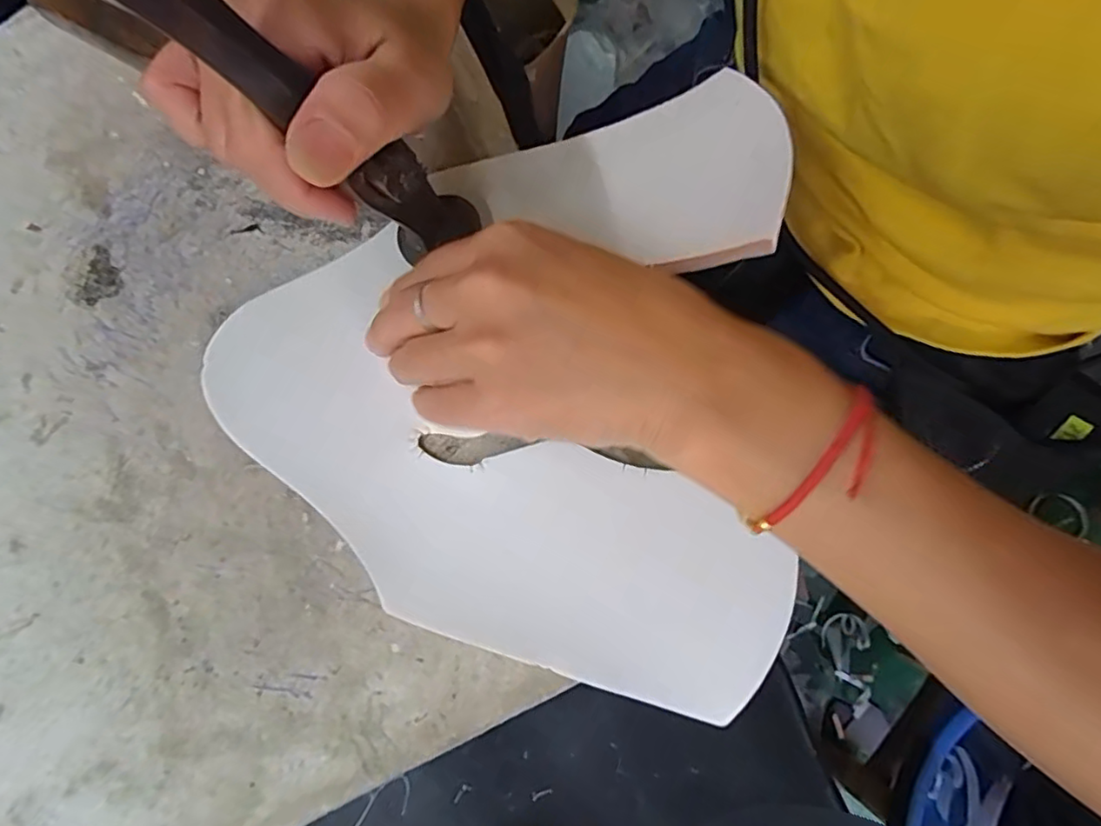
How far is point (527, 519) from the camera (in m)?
0.22
